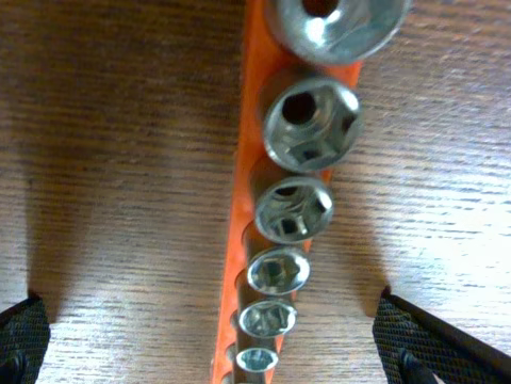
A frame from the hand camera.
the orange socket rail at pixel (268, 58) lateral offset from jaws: 9 millimeters to the right
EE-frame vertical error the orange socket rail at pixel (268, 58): 68 millimeters up
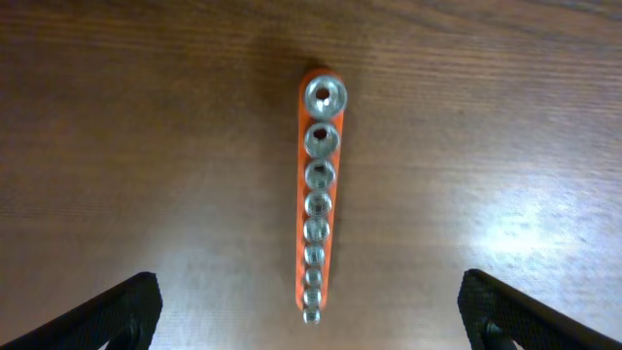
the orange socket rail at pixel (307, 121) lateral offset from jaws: 1 millimeter to the left
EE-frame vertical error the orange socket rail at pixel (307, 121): 37 millimeters up
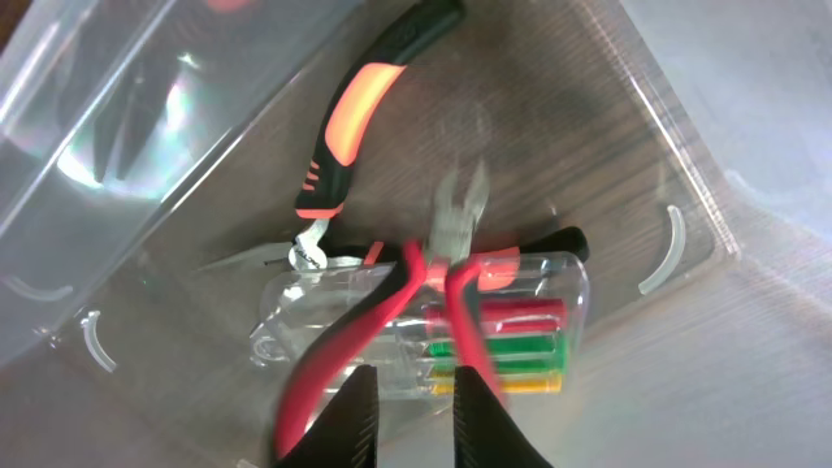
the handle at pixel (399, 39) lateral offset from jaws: 4 millimeters to the left
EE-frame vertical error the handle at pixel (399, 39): 71 millimeters up
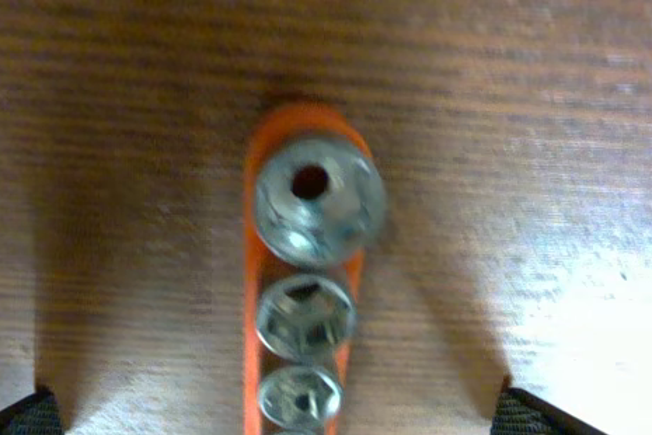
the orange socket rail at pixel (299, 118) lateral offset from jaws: 4 millimeters to the right
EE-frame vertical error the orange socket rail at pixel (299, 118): 61 millimeters up
